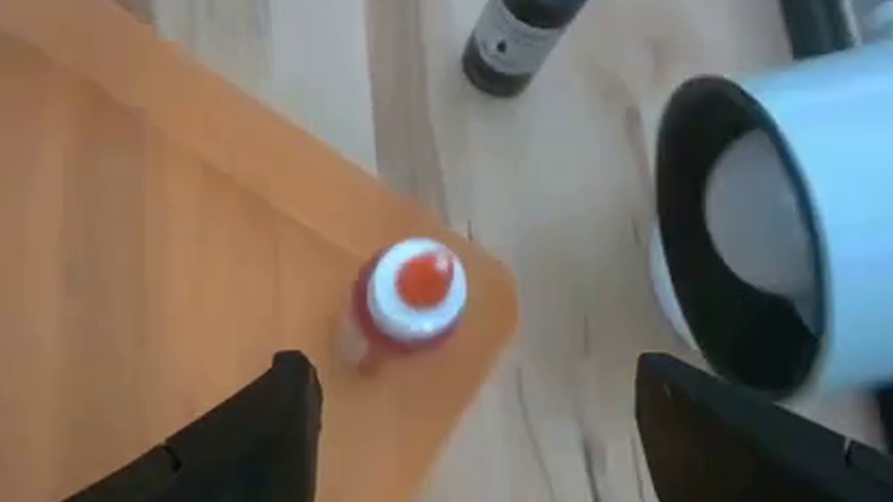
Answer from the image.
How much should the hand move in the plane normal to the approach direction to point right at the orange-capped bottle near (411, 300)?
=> Left 1.1 centimetres and down 2.5 centimetres
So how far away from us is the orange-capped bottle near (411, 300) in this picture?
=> Approximately 19.7 centimetres
